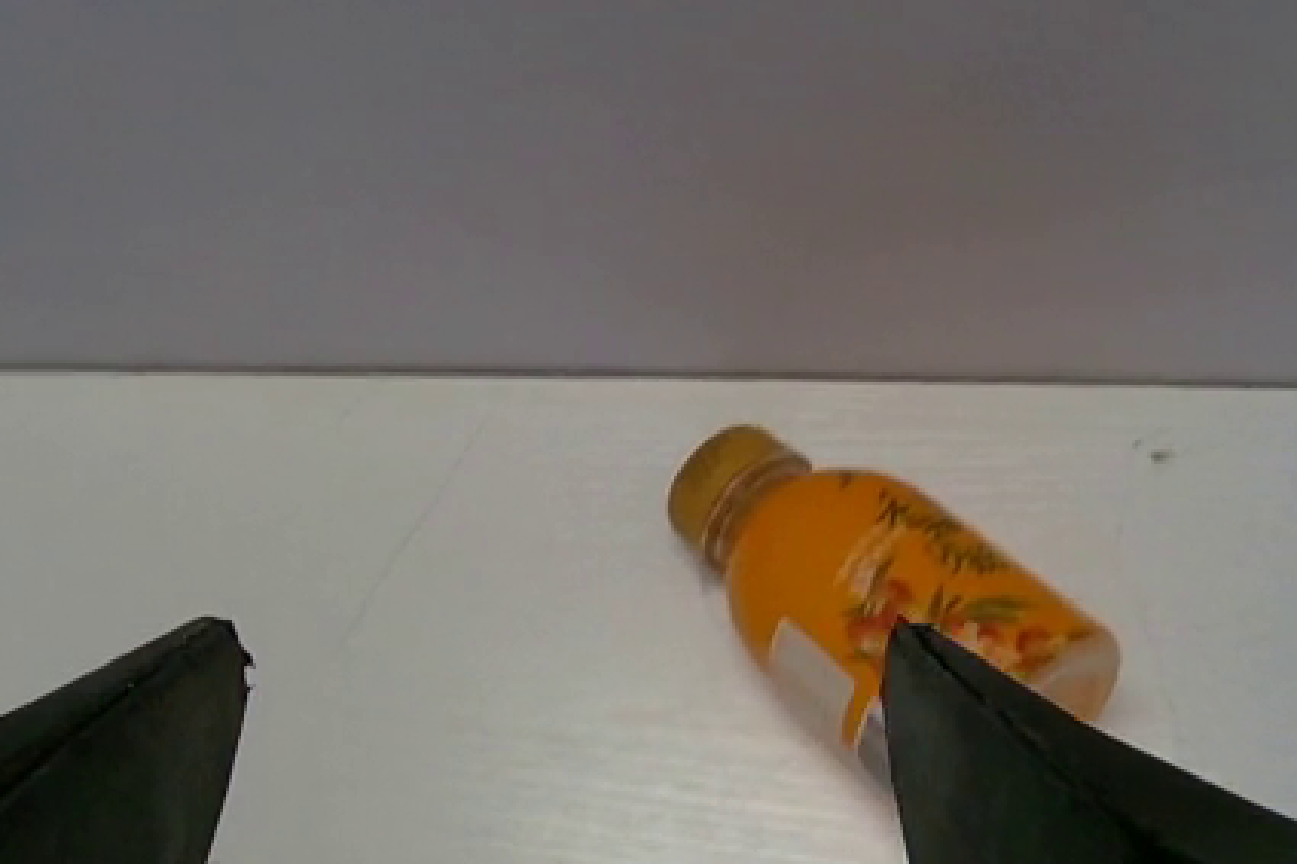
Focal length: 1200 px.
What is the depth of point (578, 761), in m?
0.347
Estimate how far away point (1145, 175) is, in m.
0.262
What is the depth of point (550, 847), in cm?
34.0
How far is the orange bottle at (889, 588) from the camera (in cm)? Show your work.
Actual span ≈ 5.9 cm
Opposite edges: (799, 709), (948, 511)
Span in pixels = √((948 − 799)² + (709 − 511)²) = 248 px
Depth = focal length × actual span ÷ span in pixels = 1200 × 5.9 ÷ 248 = 28.5 cm
